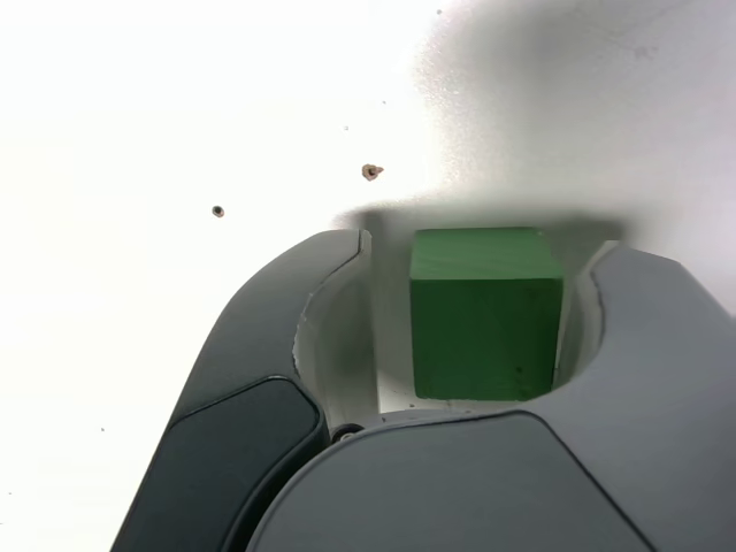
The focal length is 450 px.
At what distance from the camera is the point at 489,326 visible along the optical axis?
12.2cm

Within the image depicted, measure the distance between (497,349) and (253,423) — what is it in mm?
79

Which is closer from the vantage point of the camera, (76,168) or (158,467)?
(158,467)

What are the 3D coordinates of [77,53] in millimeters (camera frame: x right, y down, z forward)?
(-95, -74, 147)

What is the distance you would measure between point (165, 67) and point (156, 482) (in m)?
0.13

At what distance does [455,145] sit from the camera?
0.14 meters

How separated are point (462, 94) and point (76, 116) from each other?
133 mm

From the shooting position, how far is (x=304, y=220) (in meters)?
0.16

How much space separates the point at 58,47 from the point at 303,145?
87mm

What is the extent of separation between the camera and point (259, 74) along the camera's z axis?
14.2 centimetres

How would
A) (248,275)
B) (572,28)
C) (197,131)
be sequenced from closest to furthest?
(572,28) < (197,131) < (248,275)

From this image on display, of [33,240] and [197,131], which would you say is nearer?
[197,131]

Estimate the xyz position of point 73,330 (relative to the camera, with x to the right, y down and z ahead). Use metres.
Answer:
(-0.129, 0.024, 0.197)

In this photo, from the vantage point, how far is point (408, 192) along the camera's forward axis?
0.497 feet

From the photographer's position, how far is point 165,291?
0.18 metres

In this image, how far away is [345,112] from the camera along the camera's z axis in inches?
5.65

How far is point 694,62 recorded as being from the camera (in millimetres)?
125

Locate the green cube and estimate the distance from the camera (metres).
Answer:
(485,311), 0.120 metres
